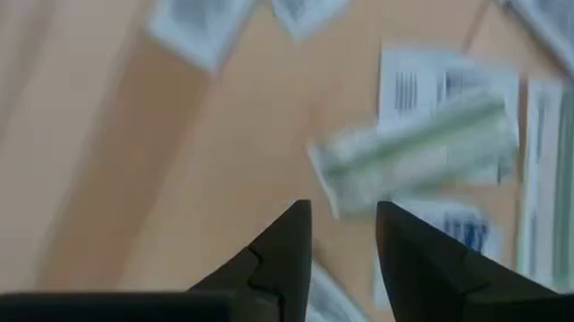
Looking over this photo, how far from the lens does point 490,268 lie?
0.211ft

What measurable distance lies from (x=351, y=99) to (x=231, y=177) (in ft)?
0.201

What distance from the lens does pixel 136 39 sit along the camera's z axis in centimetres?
16.3

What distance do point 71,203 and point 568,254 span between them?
217 mm

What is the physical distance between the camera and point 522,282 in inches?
2.35

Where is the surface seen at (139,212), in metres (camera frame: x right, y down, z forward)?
(-0.064, 0.023, 0.168)

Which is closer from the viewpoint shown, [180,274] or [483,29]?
[483,29]

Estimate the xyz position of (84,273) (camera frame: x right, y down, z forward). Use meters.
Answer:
(-0.090, 0.050, 0.173)

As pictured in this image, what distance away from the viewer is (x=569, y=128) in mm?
148

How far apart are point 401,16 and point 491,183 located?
0.264 feet

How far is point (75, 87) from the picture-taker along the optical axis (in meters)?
0.167

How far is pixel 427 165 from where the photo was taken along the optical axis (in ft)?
0.507

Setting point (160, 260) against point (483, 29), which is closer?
point (483, 29)

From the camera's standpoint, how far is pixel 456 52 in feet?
0.492

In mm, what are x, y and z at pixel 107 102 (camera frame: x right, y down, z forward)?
(-77, -25, 166)

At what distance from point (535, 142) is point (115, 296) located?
167 millimetres

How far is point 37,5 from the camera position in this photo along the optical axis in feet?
0.544

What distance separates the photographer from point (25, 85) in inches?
6.65

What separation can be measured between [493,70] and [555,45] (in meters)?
0.026

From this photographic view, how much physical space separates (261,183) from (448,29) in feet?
0.335
